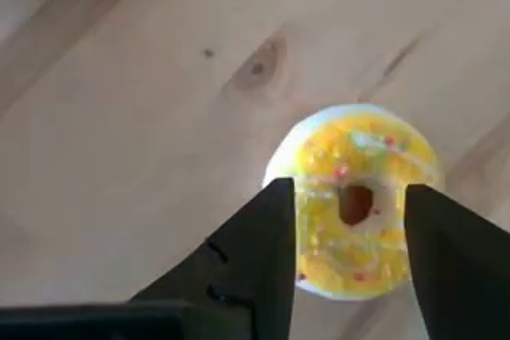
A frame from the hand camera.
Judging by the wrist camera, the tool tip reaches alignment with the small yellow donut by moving down.
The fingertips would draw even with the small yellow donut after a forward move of 2.5cm.
